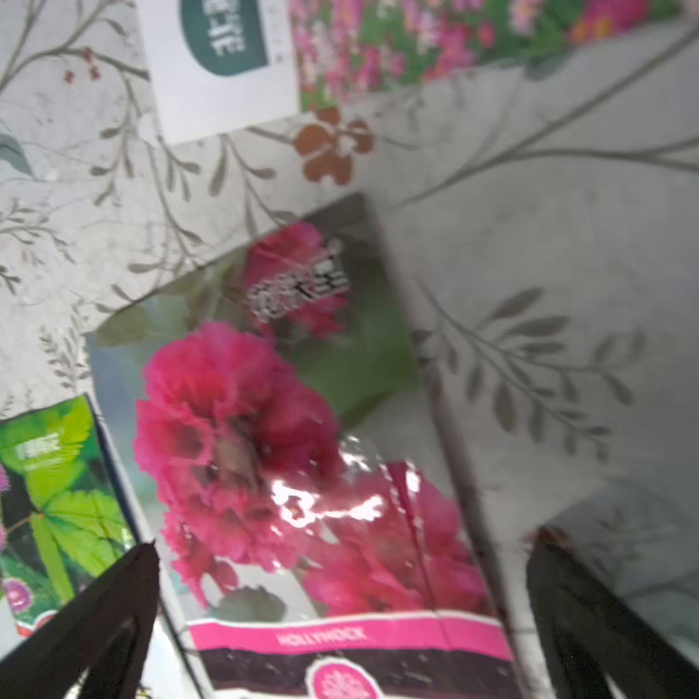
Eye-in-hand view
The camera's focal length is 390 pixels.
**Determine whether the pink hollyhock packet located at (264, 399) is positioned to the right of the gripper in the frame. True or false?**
False.

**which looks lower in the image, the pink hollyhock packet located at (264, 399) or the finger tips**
The finger tips.

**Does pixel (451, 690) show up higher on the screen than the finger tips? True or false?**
False.

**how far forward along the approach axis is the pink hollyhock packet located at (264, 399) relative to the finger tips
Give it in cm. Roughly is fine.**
About 3 centimeters.

